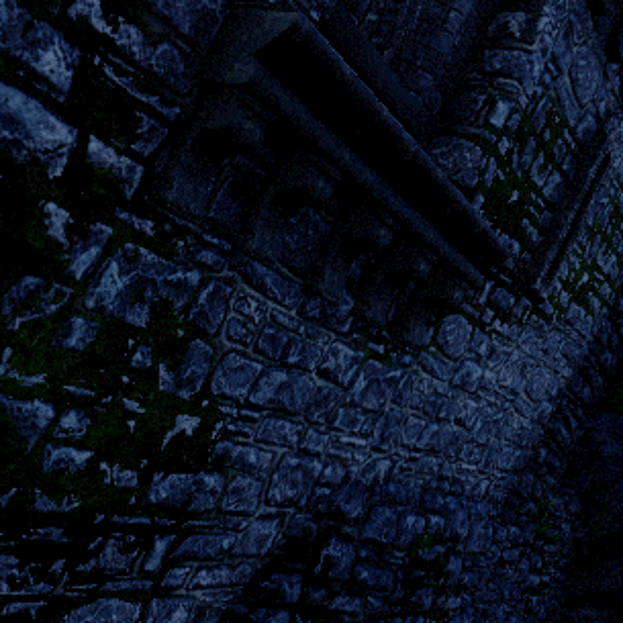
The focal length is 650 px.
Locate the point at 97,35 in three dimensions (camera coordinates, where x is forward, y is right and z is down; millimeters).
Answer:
(3385, -1199, -1545)

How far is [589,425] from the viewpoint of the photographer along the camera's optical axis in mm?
13506

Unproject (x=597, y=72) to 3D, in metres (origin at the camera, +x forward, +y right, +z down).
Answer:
(8.57, 3.52, -3.04)

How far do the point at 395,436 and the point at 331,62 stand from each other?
511cm

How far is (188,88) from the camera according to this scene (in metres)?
3.99

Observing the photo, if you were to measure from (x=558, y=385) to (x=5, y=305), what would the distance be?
10305mm

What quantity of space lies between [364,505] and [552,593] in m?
7.99

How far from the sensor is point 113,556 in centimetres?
514

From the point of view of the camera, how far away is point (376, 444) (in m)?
7.79

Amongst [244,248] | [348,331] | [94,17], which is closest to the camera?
[94,17]

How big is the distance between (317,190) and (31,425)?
250 cm

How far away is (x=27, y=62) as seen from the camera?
3149mm

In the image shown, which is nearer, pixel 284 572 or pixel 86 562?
pixel 86 562

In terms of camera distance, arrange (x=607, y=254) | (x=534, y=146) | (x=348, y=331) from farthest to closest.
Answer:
(x=607, y=254), (x=534, y=146), (x=348, y=331)

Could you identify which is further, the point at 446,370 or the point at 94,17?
the point at 446,370

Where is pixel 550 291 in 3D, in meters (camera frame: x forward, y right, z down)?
(9.69, 3.22, -0.34)

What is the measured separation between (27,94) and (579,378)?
11295mm

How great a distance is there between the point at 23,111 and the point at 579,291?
9.65 metres

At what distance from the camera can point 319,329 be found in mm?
6100

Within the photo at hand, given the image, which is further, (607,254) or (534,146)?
(607,254)

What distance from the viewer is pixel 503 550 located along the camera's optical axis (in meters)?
11.8

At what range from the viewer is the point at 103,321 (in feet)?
13.7

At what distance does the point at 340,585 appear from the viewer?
305 inches
